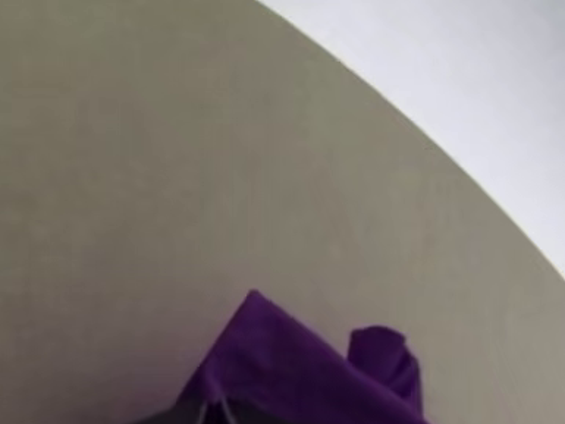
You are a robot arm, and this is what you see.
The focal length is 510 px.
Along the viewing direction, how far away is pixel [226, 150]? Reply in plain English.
It's roughly 187 millimeters from the lens.
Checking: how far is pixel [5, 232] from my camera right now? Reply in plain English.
It's about 127 millimeters away.
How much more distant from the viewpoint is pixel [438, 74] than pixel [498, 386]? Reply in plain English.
Close to 71 millimeters.
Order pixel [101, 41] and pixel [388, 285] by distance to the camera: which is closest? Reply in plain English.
Pixel [101, 41] is closer.
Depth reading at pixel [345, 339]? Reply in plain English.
Somewhere near 197 millimeters.
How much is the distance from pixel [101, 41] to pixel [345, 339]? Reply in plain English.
About 146 millimeters apart.
